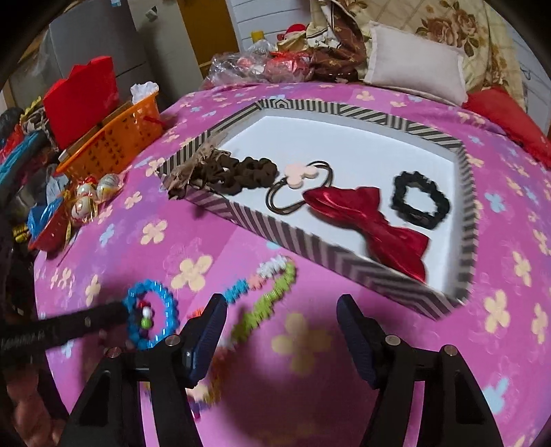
Query: In this picture, how far from the camera is the black scrunchie at (420, 201)? No need to be exact. Tell me briefly.
Result: 17 cm, roughly.
Query: Distance of the striped box at (310, 248) relative to the black scrunchie at (420, 201)? No need to be exact. Tell me briefly.
Result: roughly 13 cm
Query: Does the brown paper scrap at (186, 172) fall at a range of less than 8 cm from the camera? Yes or no?
Result: no
Query: Judging from the image, how far is the orange basket at (114, 141) from the brown paper scrap at (186, 172)? No need to be exact. Tell me briefly.
Result: Estimated: 37 cm.
Query: Is the striped box at (310, 248) in front of the orange basket at (114, 141), as seen from the camera? Yes or no?
Result: yes
Query: How far off is pixel (252, 281) from whoever took this picture? No need to be exact. Tell me briefly.
Result: 15 cm, roughly.
Query: How much distance separates the camera from pixel (456, 296)? No need to be exact. Tell me briefly.
Result: That's 9 cm.
Query: Am I right that pixel (304, 410) is closer to the camera than pixel (370, 186), or not? Yes or no?
Result: yes
